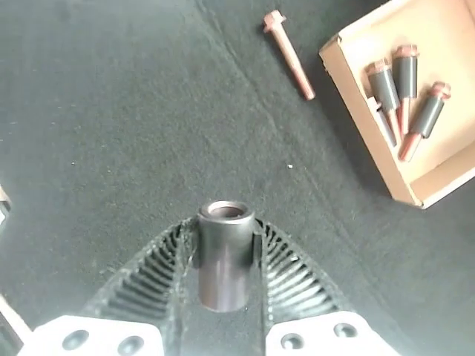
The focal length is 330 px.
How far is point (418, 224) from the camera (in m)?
0.327
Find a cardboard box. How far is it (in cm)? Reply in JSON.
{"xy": [452, 37], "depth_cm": 31.4}
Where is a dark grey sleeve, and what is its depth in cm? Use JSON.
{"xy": [224, 259], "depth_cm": 11.8}
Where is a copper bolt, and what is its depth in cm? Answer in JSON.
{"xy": [289, 53], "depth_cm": 28.3}
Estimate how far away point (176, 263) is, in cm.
10.2
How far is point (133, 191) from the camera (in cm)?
28.2
